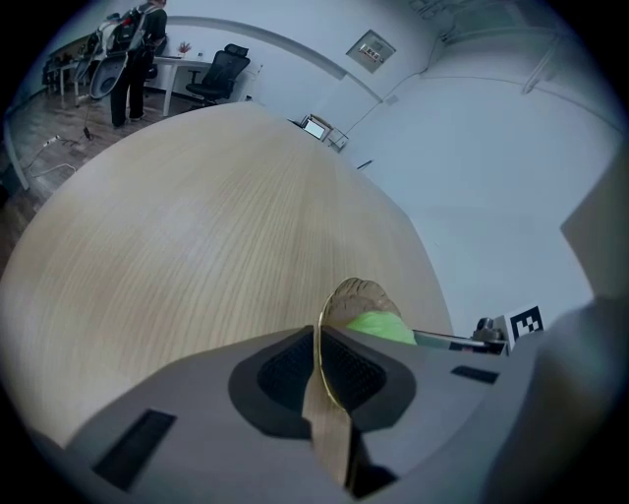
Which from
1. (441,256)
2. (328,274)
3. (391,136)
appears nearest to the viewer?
(328,274)

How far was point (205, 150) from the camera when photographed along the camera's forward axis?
0.175 meters

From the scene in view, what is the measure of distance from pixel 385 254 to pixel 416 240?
42.5 centimetres

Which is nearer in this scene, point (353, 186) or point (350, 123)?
point (353, 186)

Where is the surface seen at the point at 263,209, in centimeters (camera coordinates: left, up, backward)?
(6.9, 5.8, -18.8)

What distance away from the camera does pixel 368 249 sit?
0.296 m

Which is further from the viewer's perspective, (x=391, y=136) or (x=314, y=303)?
(x=391, y=136)

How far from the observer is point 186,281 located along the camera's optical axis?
0.329ft

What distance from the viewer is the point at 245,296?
12.5 cm

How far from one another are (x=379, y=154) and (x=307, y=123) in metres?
1.171

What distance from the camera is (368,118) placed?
5.428 feet

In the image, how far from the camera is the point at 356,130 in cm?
184.7

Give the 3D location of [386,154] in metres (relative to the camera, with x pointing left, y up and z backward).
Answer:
(-0.693, 0.961, -1.207)

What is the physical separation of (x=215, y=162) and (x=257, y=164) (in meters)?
0.071

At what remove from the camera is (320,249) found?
8.41 inches

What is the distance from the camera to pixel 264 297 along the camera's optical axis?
135 millimetres

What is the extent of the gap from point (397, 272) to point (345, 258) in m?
0.181
